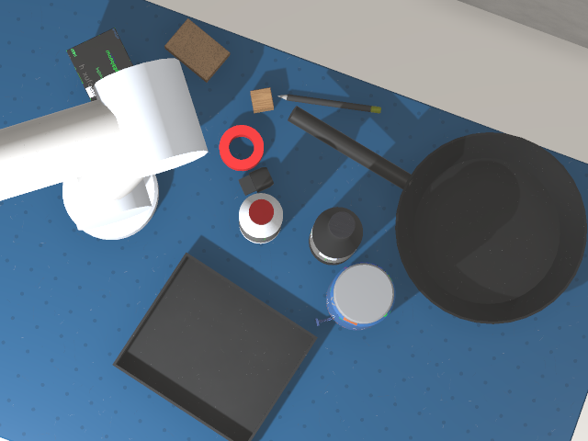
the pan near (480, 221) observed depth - 2.4m.
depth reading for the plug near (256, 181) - 2.4m.
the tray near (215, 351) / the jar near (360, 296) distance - 0.2m.
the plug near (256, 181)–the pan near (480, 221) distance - 0.3m.
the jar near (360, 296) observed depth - 2.2m.
